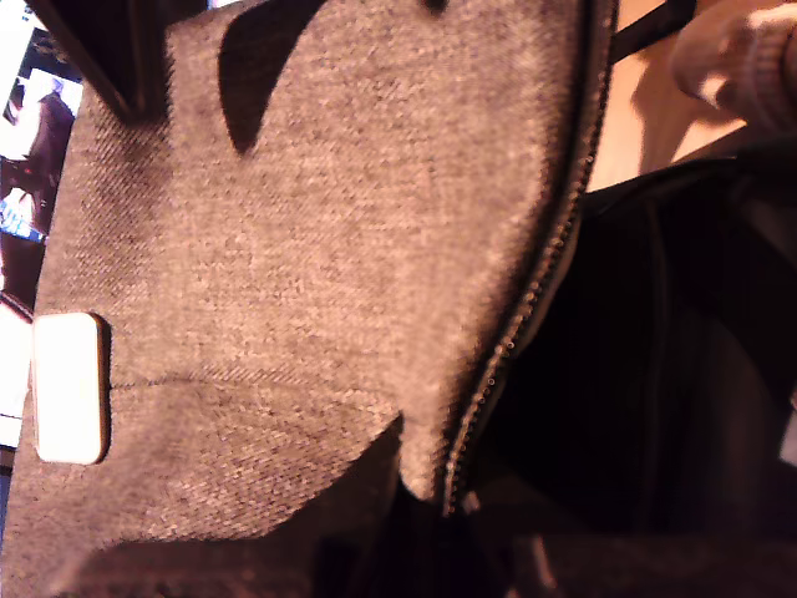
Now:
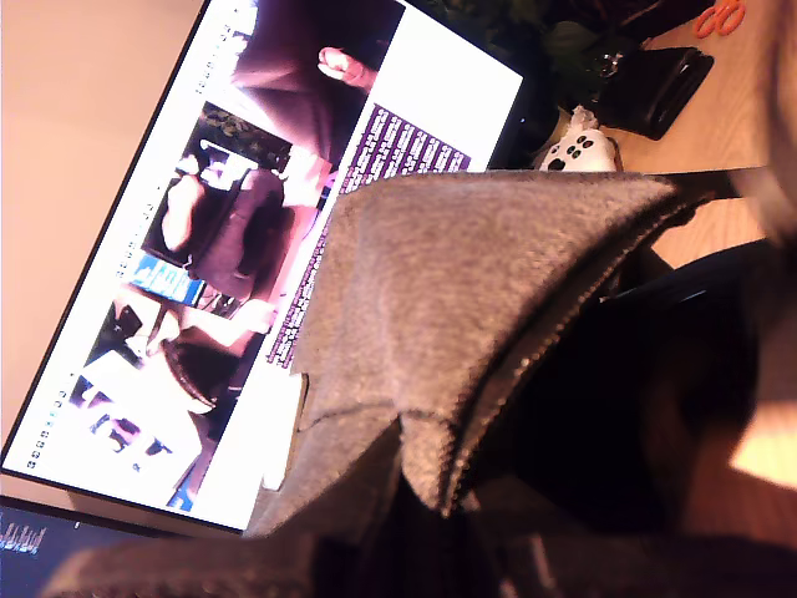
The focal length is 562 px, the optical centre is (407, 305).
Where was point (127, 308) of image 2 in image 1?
out of view
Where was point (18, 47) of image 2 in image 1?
out of view
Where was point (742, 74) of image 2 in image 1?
out of view
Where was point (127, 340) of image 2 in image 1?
out of view
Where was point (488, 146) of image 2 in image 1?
hidden
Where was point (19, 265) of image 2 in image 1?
out of view
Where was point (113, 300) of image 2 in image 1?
out of view
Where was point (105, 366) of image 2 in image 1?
out of view
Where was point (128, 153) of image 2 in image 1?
out of view
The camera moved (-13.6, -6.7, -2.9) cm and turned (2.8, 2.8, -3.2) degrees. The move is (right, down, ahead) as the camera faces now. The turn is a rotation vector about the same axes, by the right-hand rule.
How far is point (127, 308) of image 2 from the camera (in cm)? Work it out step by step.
Same point in image 1: out of view, so can't triangulate
Depth: about 49.0 cm
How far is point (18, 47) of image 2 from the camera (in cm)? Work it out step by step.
Same point in image 1: out of view, so can't triangulate
Depth: about 46.9 cm
